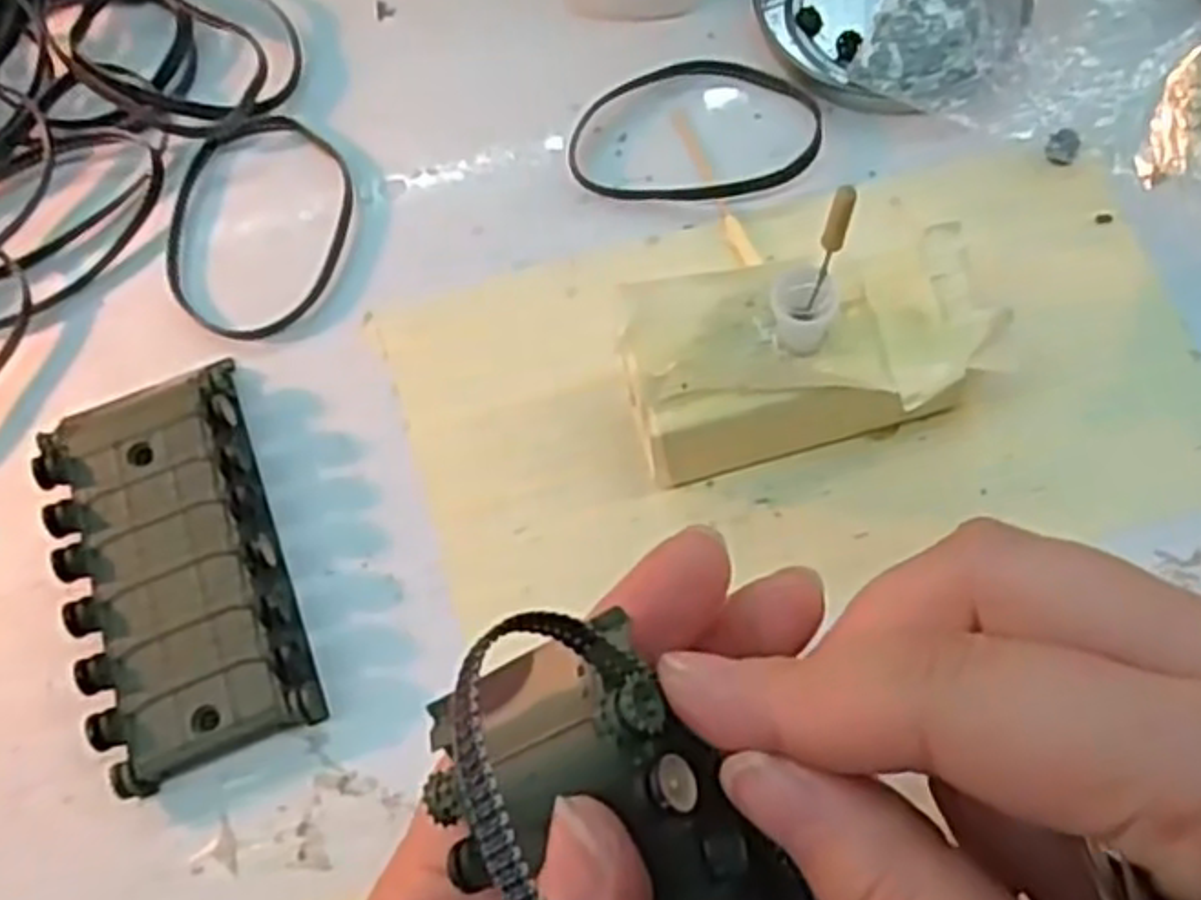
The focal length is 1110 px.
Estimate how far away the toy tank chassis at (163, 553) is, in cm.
25.2
